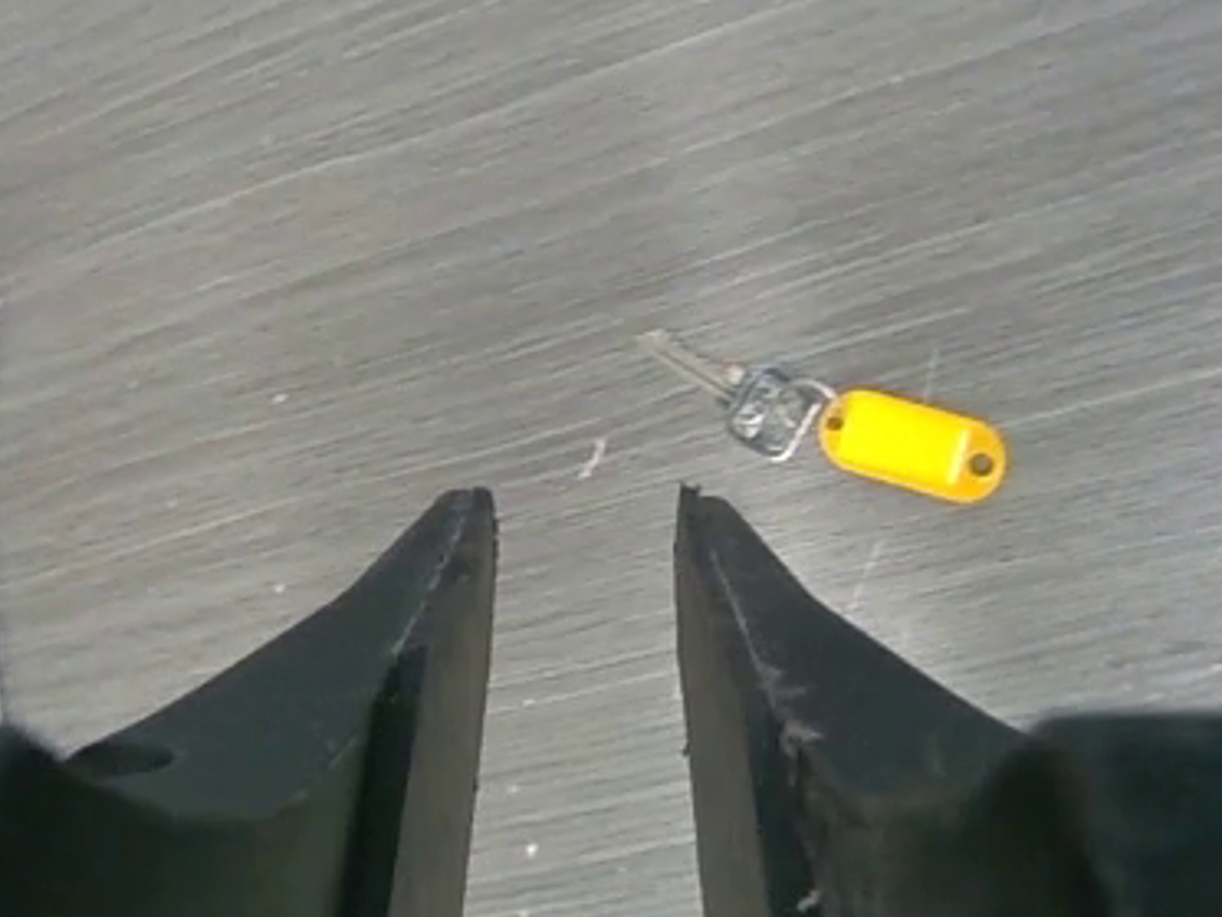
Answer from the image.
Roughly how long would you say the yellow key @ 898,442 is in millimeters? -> 48 mm.
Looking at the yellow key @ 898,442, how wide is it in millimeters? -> 22 mm.
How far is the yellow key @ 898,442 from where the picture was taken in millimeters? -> 339 mm.
